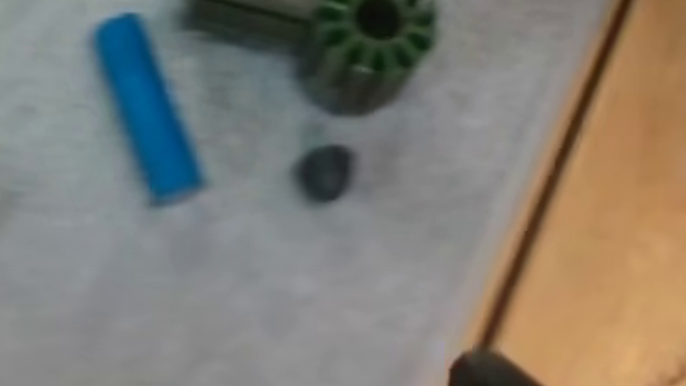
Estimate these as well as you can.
Q1. 2 inches of clearance, enough for the loose blue cylinder at <147, 109>? Reply YES or NO.
A1. YES.

Q2. Estimate how far from the lens the loose blue cylinder at <147, 109> is. Measure in inches. Roughly is fine.
A2. Roughly 13 inches.

